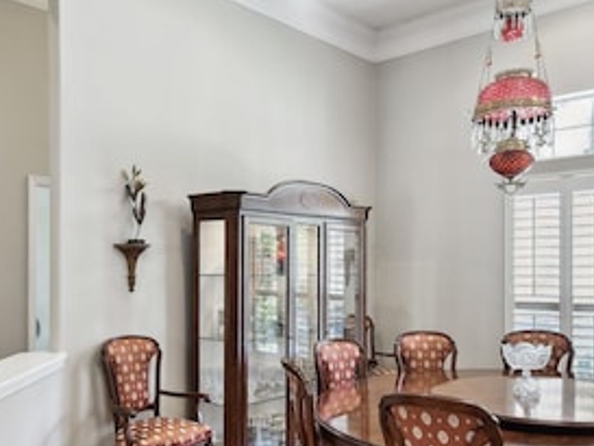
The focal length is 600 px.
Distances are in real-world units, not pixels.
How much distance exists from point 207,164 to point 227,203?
2.01ft

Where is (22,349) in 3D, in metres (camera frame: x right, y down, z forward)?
(-2.09, 0.97, 4.49)

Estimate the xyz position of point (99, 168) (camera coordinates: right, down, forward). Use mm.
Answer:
(-1234, -326, 3768)

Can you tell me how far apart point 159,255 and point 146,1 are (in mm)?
1707

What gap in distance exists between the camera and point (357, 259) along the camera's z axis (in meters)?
4.93

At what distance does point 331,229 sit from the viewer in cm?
469

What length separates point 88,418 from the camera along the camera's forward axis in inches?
142

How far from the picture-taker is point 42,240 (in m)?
4.65

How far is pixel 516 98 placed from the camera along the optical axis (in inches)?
118

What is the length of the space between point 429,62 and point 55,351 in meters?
4.12

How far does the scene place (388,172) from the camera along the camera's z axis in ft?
19.5

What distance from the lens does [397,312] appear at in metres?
5.70

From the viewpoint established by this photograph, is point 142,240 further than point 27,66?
No

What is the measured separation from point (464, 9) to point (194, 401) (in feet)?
13.0

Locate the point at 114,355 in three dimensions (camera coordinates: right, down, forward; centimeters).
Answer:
(-113, 82, 363)

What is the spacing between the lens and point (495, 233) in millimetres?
5177

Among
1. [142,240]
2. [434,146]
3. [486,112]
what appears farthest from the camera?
[434,146]

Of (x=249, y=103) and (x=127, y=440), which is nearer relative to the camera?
(x=127, y=440)

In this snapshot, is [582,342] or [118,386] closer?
[118,386]

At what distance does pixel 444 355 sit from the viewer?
4.07 m

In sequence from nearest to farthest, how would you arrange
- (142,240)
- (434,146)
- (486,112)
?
(486,112)
(142,240)
(434,146)

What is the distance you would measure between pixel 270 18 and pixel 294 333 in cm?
259

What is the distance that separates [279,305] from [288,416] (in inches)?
32.2
